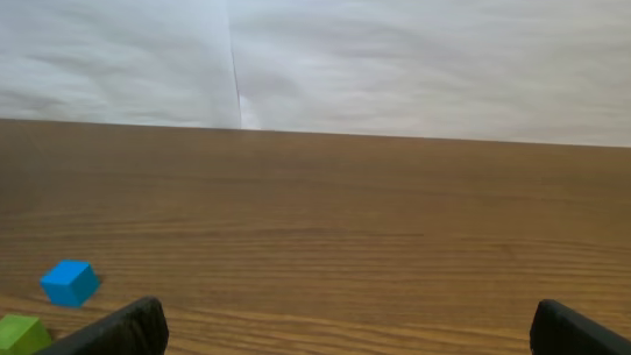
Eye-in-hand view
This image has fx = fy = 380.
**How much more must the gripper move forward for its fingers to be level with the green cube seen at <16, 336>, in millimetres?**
About 104 millimetres

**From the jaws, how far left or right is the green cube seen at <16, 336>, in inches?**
9.0 inches left

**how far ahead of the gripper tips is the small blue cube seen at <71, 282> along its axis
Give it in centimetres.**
About 15.8 centimetres

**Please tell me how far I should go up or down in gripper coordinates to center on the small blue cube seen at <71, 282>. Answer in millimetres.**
136 millimetres down

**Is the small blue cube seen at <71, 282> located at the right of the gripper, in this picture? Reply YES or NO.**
NO

